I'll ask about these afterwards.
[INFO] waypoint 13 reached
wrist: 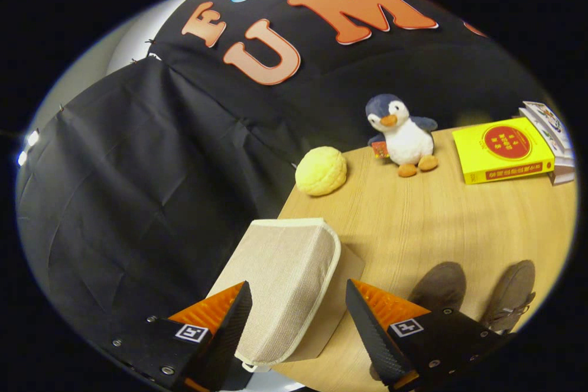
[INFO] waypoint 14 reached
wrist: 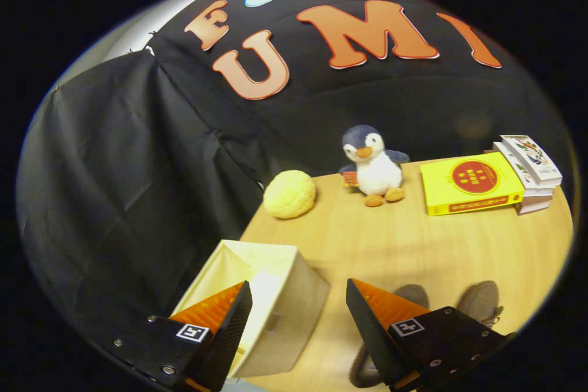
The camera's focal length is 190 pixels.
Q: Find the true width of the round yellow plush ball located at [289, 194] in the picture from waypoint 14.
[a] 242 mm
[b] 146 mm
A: b
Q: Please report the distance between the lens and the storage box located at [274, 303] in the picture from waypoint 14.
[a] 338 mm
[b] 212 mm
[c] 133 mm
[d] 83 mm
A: b
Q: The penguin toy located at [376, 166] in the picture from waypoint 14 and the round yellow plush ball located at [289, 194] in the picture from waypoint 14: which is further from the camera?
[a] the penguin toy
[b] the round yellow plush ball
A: b
